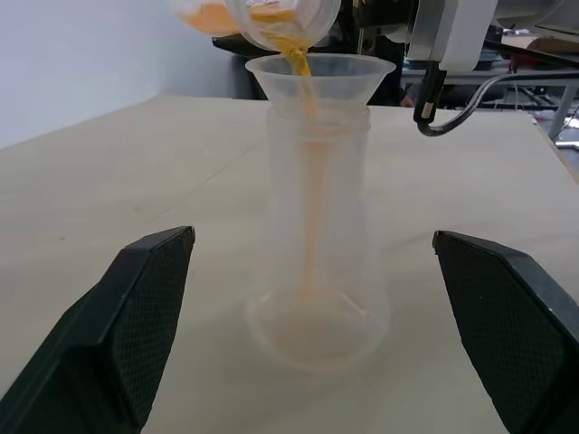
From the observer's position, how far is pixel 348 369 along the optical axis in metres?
0.190

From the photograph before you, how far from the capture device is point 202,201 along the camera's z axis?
0.376m

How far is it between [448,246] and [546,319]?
33 millimetres

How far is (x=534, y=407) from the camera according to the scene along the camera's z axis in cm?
6.3

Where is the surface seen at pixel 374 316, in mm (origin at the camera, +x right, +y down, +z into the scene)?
(52, 59, 217)

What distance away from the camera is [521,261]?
0.072 m

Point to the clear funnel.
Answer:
(320, 76)

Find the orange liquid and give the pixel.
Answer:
[309, 182]

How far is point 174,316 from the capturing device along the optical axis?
0.083m

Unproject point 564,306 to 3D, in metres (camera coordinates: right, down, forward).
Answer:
(0.048, 0.016, 0.062)

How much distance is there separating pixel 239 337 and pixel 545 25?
240 mm

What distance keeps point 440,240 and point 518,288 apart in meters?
0.032

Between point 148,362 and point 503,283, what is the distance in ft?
0.237

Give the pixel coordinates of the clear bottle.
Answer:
[317,226]

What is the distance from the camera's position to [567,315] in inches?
2.38

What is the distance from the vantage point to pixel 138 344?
66 millimetres

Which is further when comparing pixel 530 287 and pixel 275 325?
pixel 275 325

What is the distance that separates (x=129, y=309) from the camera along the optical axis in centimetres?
6.2

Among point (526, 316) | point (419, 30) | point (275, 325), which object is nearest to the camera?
point (526, 316)
